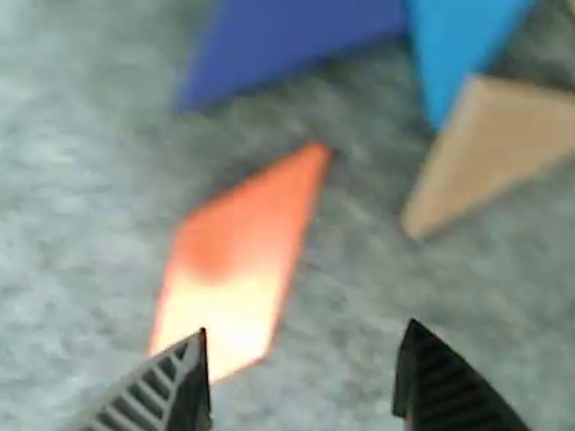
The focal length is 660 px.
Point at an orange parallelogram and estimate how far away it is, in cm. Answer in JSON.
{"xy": [239, 265], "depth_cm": 13.3}
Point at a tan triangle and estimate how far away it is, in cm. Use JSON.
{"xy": [497, 149], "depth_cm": 12.2}
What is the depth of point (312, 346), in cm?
14.5
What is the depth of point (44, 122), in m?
0.127
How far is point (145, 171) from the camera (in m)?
0.130
